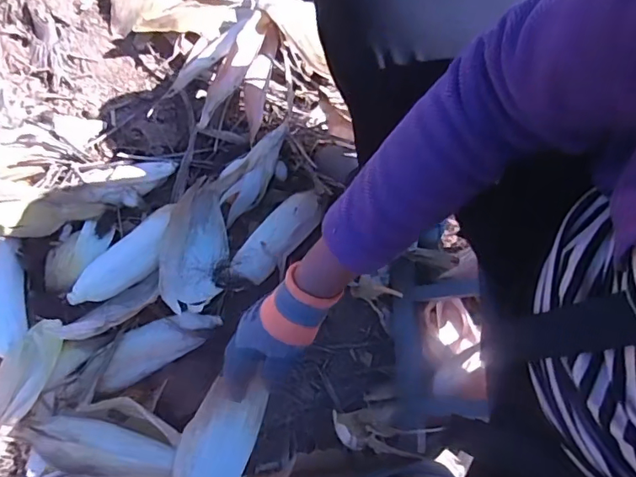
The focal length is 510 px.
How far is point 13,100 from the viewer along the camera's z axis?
785 mm

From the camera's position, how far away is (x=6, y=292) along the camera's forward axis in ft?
2.208

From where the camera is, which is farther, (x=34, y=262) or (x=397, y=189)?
(x=34, y=262)

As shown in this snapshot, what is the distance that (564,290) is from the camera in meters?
0.362

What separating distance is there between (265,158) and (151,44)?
256mm

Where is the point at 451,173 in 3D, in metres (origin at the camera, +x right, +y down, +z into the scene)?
(0.098, -0.048, 0.384)

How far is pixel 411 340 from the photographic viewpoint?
0.770 metres

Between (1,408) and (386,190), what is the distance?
60.6cm

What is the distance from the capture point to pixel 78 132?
0.764 metres

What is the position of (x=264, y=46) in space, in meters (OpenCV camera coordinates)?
(-0.080, -0.283, 0.745)

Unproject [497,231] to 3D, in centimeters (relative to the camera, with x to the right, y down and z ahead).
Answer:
(16.4, -0.7, 48.0)

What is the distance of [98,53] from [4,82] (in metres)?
0.160

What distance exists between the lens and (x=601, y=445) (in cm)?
34.1

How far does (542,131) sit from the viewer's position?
34.5cm

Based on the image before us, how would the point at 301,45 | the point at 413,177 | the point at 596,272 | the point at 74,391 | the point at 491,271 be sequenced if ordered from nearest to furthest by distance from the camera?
the point at 596,272
the point at 413,177
the point at 491,271
the point at 74,391
the point at 301,45

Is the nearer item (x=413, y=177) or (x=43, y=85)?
(x=413, y=177)

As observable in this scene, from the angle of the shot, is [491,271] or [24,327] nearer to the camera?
[491,271]

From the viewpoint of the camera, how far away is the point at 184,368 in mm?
691

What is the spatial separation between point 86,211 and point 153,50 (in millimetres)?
278

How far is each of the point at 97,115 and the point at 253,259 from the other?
33.8cm

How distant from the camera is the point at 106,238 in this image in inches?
28.30

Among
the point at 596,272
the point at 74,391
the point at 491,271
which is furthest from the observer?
the point at 74,391

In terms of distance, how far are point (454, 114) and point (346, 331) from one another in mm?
470
